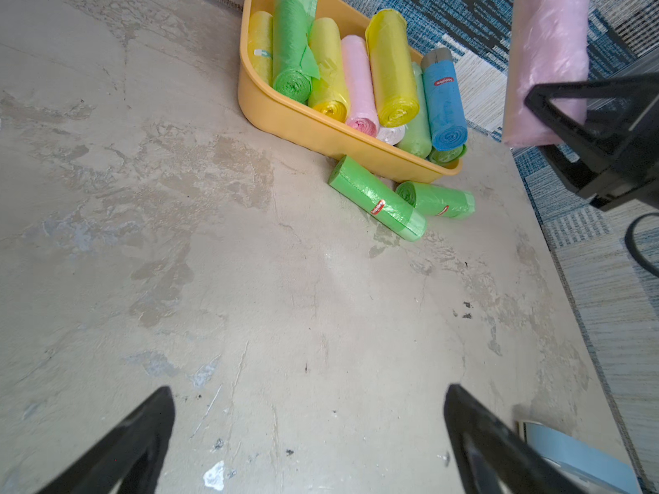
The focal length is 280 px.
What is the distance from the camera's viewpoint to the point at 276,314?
0.275 m

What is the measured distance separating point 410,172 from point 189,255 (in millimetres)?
308

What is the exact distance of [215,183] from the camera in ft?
0.933

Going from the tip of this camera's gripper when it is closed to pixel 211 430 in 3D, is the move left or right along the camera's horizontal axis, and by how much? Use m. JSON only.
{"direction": "left", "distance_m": 0.089}

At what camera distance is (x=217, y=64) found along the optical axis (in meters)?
0.339

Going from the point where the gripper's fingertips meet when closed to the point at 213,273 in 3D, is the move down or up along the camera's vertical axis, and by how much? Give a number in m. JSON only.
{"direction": "up", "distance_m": 0.025}

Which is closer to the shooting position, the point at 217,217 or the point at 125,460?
the point at 125,460

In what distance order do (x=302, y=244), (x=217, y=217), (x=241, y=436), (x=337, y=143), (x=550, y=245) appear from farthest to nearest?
(x=550, y=245), (x=337, y=143), (x=302, y=244), (x=217, y=217), (x=241, y=436)

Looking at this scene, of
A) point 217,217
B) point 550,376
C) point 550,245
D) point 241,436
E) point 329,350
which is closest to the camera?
point 241,436

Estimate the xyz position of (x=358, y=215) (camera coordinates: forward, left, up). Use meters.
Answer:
(0.379, -0.037, 0.041)

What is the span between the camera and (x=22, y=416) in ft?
0.545

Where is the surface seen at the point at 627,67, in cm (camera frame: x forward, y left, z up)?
(60.2, -60.8, 34.5)

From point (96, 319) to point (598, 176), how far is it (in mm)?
401

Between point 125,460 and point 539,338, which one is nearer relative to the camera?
point 125,460

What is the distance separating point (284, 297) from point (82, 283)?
0.550 feet

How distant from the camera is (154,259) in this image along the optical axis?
0.762 ft

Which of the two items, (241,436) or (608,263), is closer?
(241,436)

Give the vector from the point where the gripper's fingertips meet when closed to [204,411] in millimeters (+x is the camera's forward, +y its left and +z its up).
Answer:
(123, 95, -76)

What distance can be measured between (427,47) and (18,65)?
581 millimetres

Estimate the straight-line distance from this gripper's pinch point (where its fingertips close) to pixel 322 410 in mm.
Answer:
200

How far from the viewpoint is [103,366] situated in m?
0.194

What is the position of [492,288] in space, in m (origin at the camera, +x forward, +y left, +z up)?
(0.487, -0.272, -0.065)

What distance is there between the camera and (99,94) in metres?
0.248

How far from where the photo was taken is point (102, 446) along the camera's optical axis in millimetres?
66

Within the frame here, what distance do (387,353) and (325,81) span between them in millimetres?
298

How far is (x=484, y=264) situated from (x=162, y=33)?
1.877ft

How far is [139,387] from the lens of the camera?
0.202 m
